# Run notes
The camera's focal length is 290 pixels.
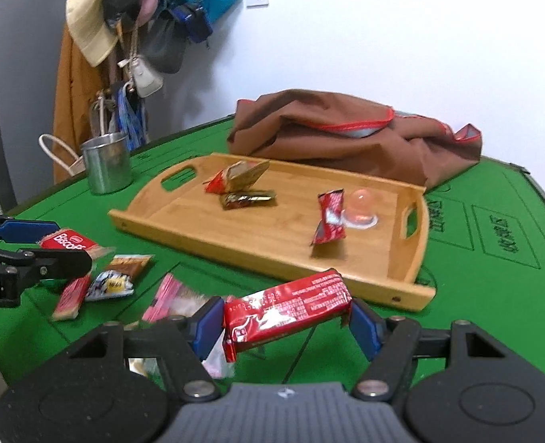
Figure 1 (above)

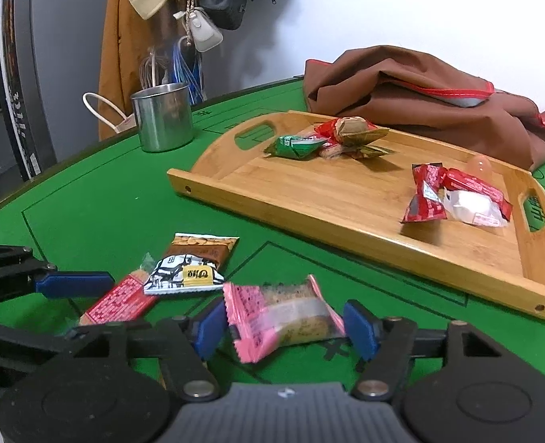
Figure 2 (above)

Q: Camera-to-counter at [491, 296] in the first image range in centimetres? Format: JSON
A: {"answer_cm": 24}
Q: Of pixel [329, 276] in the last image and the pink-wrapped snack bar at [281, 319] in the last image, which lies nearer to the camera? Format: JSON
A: {"answer": "pink-wrapped snack bar at [281, 319] in the last image"}
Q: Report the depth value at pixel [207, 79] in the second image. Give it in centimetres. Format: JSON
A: {"answer_cm": 119}
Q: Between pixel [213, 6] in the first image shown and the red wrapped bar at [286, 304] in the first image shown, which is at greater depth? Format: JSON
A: {"answer": "pixel [213, 6] in the first image shown"}
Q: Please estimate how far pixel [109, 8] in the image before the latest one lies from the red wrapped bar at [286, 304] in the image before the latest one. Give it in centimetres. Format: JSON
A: {"answer_cm": 88}
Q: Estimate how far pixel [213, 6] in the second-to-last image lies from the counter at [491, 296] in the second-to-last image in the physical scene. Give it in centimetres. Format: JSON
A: {"answer_cm": 106}
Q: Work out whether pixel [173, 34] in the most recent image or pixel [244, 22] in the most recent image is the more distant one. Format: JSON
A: {"answer": "pixel [244, 22] in the most recent image"}
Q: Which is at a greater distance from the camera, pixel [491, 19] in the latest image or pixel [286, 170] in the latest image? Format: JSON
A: {"answer": "pixel [491, 19] in the latest image"}
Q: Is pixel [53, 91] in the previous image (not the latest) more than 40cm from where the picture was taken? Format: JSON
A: {"answer": true}
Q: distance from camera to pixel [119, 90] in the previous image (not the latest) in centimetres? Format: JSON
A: {"answer_cm": 81}
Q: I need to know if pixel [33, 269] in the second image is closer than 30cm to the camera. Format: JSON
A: {"answer": true}
